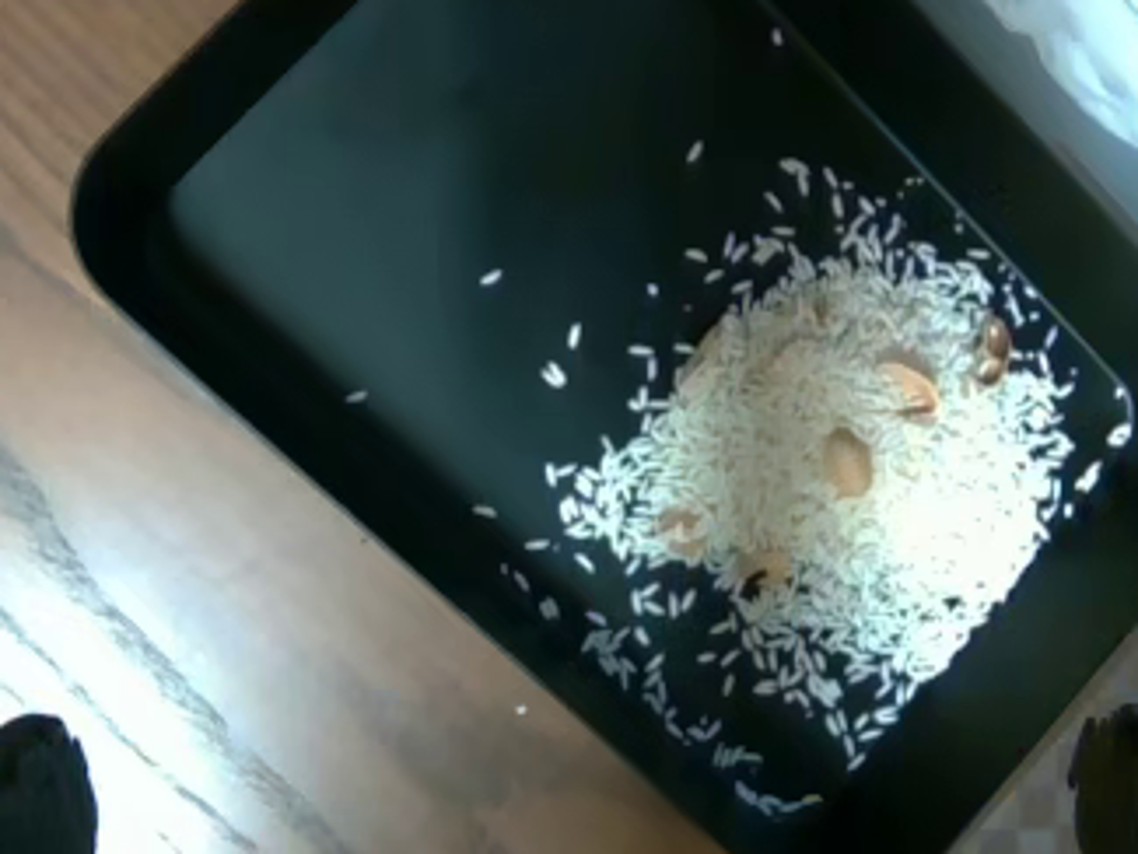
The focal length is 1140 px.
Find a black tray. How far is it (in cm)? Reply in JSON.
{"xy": [432, 120], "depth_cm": 30.2}
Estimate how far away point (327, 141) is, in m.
0.297
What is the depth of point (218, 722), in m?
0.297
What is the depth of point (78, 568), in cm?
28.9
